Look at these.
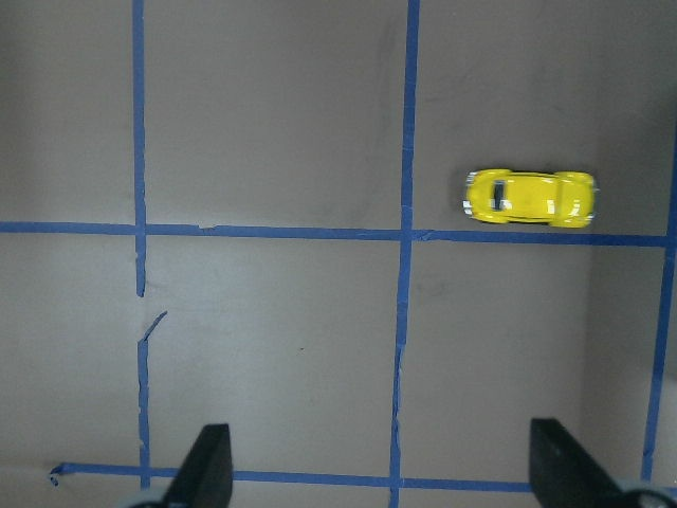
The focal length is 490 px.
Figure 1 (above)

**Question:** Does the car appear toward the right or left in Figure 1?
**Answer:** right

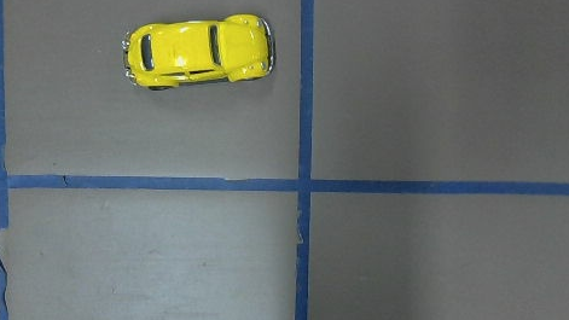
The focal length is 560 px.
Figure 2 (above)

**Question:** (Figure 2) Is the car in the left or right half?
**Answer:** left

